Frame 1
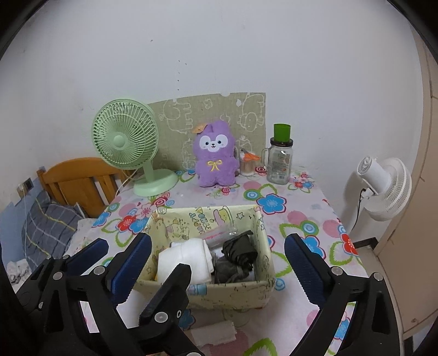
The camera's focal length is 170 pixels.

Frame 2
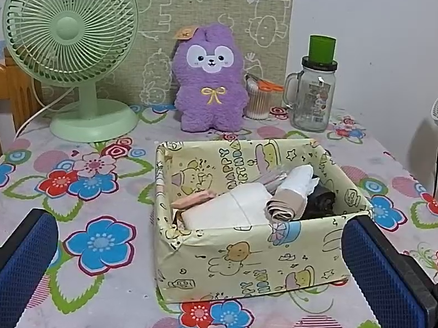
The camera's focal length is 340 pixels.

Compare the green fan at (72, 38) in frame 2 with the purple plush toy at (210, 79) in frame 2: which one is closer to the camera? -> the green fan
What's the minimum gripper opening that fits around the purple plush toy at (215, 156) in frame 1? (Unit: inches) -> roughly 4.9 in
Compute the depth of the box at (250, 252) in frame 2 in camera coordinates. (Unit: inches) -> roughly 10.2 in
